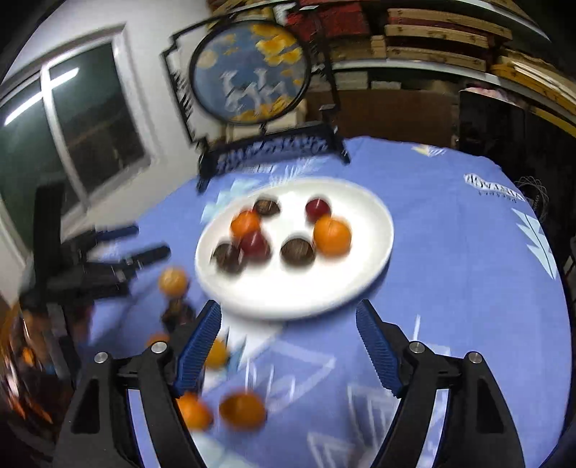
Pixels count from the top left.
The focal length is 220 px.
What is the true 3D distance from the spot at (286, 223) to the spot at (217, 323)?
Roughly 241 millimeters in a straight line.
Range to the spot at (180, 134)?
Its depth is about 1228 millimeters.
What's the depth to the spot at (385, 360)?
73 millimeters or so.
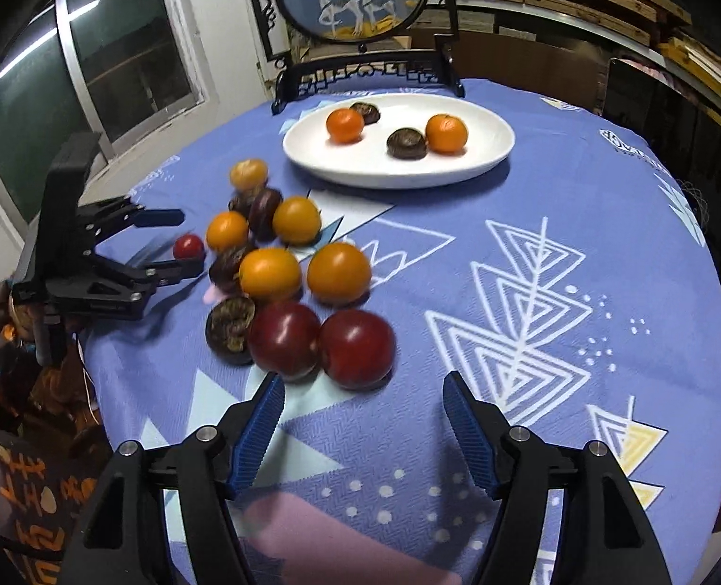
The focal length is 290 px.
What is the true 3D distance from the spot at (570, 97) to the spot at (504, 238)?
Roughly 1145 millimeters in a straight line.
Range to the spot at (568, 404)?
Its depth is about 117 millimeters.
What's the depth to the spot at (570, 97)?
717 millimeters or so.
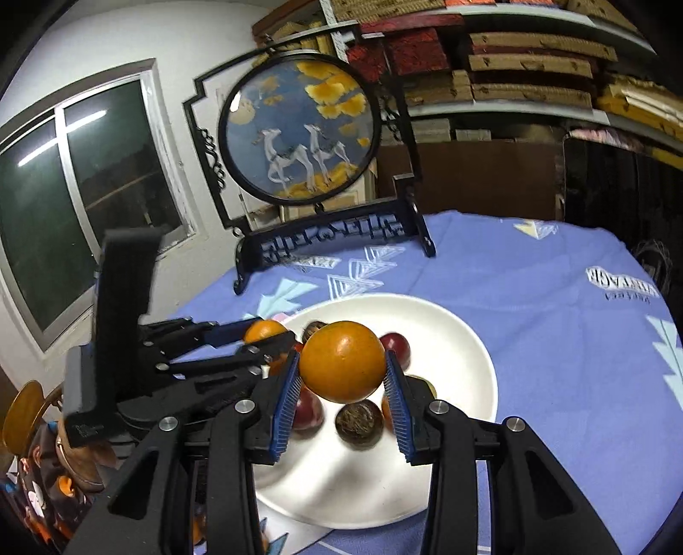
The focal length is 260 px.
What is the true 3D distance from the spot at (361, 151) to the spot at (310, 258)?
Roughly 242 millimeters in a straight line.
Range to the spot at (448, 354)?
Its depth is about 243 millimeters.
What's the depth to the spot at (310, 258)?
545 millimeters or so.
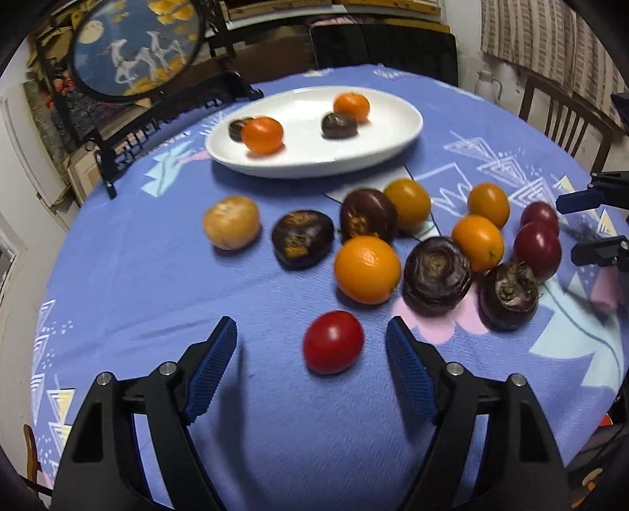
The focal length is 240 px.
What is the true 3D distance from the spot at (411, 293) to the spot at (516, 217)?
Roughly 142 millimeters in a straight line.
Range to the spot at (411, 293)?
Its depth is about 122 millimeters.
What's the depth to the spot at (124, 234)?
225 millimeters or so.
